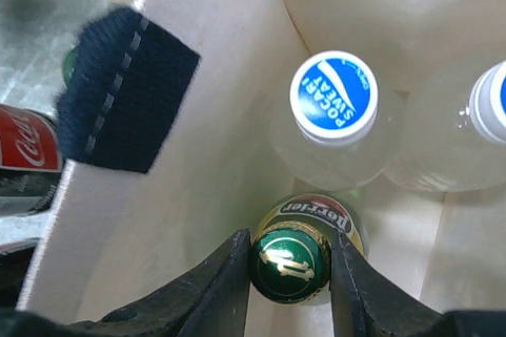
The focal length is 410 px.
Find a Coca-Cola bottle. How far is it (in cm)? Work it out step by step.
Location: (9, 158)
Opposite edges: (11, 107), (11, 214)
Size in pixels = 214 - 107 = 107 px
Real size ≈ 5.6 cm
Depth = focal length · real size / size in pixels = 410 · 5.6 / 107 = 21.5 cm
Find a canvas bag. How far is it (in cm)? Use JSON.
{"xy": [409, 5], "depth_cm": 17.6}
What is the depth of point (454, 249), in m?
0.29
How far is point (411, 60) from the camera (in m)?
0.23
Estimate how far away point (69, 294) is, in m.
0.11
